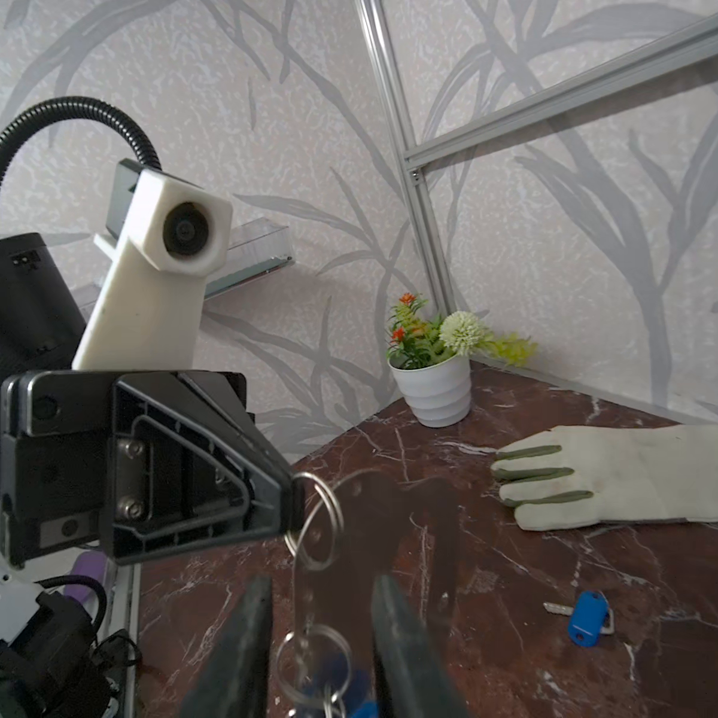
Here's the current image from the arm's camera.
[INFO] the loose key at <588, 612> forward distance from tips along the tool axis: 7 inches
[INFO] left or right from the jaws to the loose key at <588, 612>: right
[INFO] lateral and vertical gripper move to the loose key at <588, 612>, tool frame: 9 inches to the right, then 10 inches down
